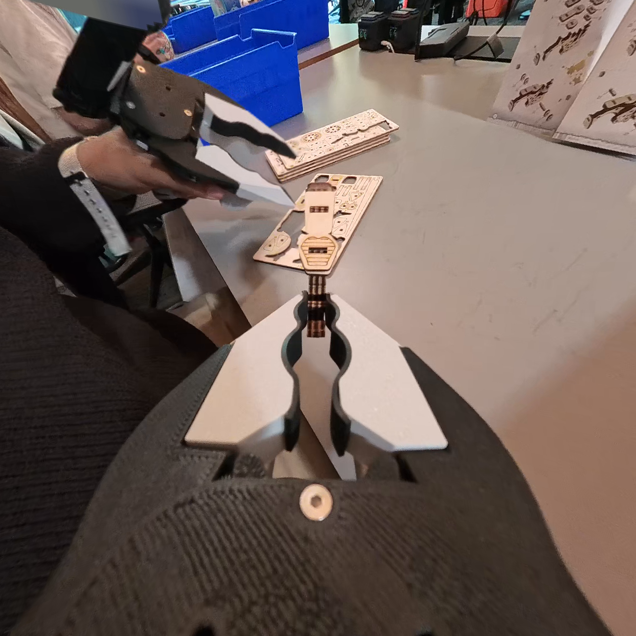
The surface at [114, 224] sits 280 mm from the camera.
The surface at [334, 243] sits 130 mm from the camera.
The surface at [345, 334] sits 101 mm from the camera.
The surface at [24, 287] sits 177 mm from the camera.
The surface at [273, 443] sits 69 mm from the camera.
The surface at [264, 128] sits 274 mm from the camera.
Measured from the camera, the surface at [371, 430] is 67 mm away.
